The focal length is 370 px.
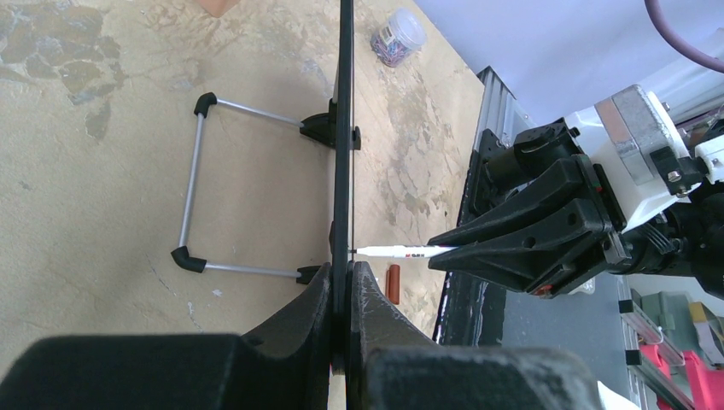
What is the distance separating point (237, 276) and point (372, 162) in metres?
0.21

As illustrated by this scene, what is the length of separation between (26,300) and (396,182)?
0.35 m

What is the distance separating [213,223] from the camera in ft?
0.97

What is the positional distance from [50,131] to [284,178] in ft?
0.58

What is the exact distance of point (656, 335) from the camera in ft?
2.60

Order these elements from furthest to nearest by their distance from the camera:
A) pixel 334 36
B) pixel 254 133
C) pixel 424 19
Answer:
1. pixel 424 19
2. pixel 334 36
3. pixel 254 133

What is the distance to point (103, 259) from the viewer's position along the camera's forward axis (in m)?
0.24

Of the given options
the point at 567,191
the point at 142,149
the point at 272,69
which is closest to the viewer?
the point at 567,191

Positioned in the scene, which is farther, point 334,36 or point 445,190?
point 445,190

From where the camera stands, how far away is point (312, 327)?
0.08m

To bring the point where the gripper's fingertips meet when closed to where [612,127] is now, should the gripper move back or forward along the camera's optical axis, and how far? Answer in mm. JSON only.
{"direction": "forward", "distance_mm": 47}

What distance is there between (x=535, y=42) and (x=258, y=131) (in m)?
0.61

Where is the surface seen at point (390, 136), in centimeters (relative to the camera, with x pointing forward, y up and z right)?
(48.4, 9.6, 3.0)

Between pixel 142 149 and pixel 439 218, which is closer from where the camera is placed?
pixel 142 149

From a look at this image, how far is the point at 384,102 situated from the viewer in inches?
19.69

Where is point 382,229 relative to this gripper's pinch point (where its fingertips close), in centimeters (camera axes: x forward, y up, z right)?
(27.0, 0.2, 2.5)

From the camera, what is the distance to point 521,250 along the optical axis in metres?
0.25

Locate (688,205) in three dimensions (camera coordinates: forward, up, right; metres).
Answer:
(0.251, 0.002, 0.222)

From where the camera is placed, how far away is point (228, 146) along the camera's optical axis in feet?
1.08

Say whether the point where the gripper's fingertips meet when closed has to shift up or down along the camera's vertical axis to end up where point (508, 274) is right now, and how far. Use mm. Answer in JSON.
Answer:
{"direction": "down", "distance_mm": 27}

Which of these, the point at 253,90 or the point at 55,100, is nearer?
the point at 55,100

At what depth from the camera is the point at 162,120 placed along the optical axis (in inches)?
11.72

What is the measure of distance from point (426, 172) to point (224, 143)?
0.28 metres

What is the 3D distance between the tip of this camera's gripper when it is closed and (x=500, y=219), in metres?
0.16

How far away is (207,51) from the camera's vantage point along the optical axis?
0.35 metres

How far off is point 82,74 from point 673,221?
437 mm

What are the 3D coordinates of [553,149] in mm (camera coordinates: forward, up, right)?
(486, 79, 248)
